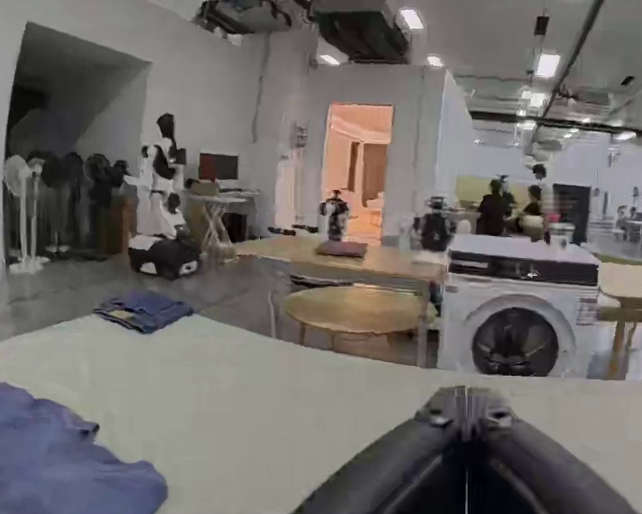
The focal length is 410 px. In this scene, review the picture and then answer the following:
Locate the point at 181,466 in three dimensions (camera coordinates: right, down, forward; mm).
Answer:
(-266, 354, 642)

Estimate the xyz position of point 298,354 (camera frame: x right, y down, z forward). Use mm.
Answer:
(-73, 278, 1168)

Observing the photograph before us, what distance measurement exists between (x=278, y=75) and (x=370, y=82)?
1.535m

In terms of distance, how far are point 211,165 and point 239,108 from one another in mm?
1352

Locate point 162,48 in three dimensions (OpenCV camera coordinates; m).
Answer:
(-2.302, -2.575, 4.802)

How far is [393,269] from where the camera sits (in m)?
1.609

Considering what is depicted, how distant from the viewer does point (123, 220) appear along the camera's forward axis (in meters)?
4.765

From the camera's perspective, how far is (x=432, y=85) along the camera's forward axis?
593.7cm

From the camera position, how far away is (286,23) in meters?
5.709

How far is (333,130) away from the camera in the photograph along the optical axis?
6.978 meters

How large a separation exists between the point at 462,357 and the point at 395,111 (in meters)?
5.516

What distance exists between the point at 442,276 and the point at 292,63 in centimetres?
562.7

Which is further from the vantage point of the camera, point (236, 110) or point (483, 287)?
point (236, 110)

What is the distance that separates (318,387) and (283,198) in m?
5.800

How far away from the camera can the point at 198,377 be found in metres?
0.976

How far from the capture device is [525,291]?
1327mm

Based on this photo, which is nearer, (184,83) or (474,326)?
(474,326)

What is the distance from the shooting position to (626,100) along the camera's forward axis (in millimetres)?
5478

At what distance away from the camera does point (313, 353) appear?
1.186 meters

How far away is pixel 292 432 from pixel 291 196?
6162 mm

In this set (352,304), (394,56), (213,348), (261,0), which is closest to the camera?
(213,348)

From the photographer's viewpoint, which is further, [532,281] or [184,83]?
[184,83]

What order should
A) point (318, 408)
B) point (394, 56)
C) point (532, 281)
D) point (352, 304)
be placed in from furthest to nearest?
point (394, 56) > point (352, 304) > point (532, 281) > point (318, 408)
